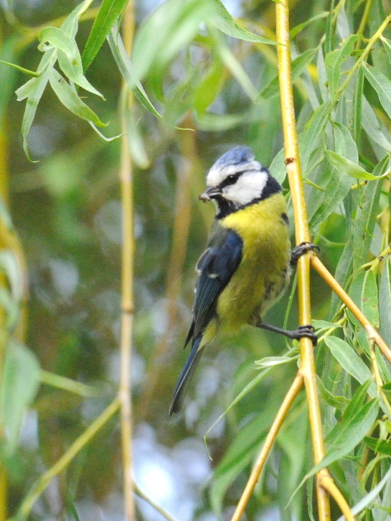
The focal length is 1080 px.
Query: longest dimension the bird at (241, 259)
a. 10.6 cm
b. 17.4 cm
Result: a.
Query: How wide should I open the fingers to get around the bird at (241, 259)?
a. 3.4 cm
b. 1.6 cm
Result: a.
